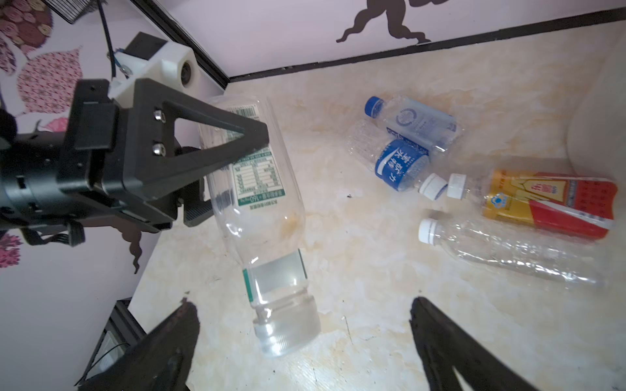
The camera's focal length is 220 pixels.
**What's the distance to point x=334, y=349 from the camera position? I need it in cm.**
About 32.1 cm

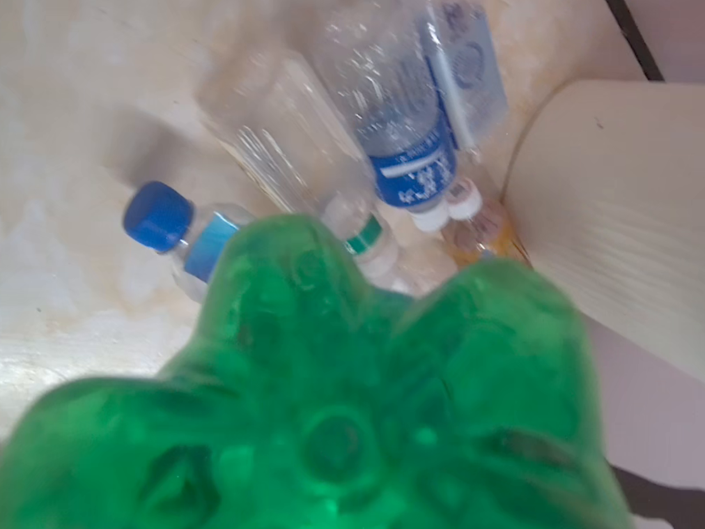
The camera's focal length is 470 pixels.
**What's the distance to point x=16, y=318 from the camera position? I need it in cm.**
About 24.6 cm

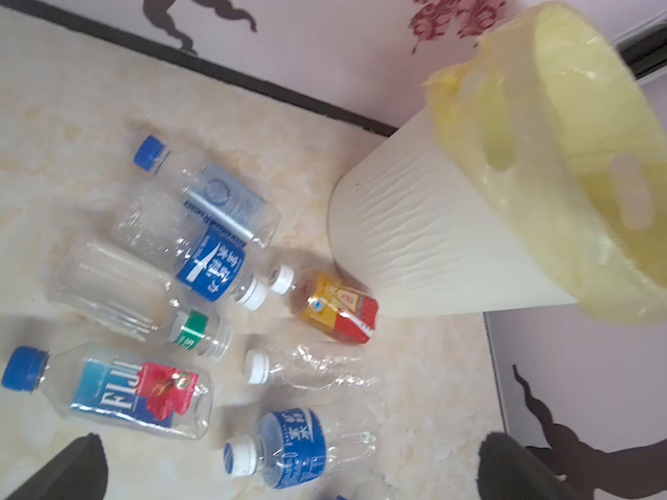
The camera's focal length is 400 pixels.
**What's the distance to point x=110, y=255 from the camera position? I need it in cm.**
About 32.1 cm

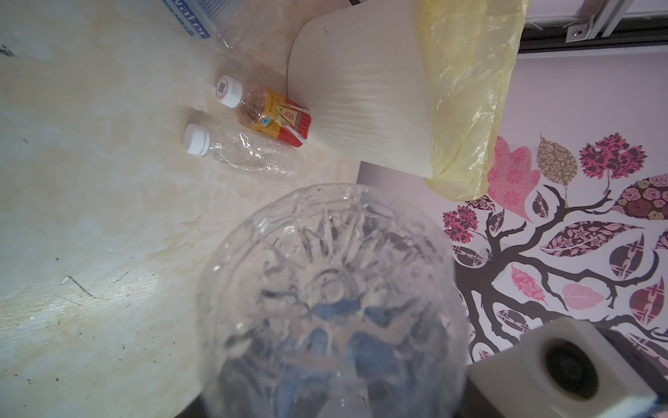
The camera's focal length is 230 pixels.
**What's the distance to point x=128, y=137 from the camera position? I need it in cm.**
About 23.5 cm

